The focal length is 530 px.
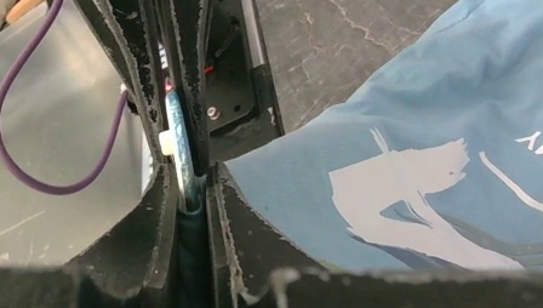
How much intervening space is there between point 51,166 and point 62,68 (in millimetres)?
150

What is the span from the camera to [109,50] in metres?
0.164

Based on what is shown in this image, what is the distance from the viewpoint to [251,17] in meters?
0.476

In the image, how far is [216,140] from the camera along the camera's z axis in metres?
0.415

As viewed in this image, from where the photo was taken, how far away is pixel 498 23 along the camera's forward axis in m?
0.333

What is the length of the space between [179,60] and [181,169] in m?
0.029

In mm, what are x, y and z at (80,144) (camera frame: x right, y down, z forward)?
(-193, -9, 511)

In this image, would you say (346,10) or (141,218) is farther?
(346,10)

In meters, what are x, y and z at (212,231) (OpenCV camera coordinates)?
(-0.011, 0.014, 0.096)

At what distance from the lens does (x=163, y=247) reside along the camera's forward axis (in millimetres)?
85

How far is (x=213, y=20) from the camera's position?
452 mm

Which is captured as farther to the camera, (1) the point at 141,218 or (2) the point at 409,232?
(2) the point at 409,232

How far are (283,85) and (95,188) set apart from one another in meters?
0.196

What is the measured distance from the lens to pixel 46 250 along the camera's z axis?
458 mm

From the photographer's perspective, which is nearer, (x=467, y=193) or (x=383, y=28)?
(x=467, y=193)

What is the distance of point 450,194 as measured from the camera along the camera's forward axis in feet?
1.016

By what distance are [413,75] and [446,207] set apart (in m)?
0.086

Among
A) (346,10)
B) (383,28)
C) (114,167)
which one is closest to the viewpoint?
(383,28)

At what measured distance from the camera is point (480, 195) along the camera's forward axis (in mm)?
302

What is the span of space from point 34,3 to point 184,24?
2.339 ft

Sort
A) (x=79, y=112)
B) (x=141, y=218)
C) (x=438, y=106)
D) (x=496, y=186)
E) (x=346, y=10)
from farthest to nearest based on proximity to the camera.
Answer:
(x=79, y=112) > (x=346, y=10) > (x=438, y=106) > (x=496, y=186) > (x=141, y=218)

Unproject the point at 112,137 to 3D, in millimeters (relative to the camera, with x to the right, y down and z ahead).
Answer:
(-147, -15, 468)
